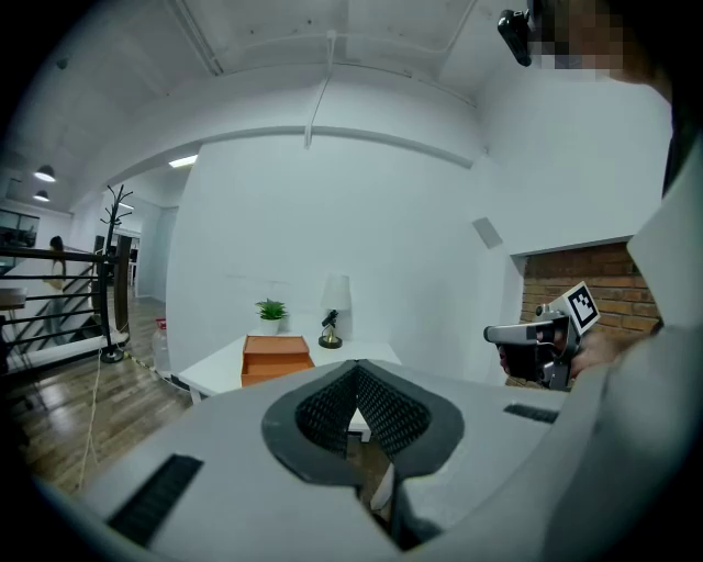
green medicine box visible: No
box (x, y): [274, 358]
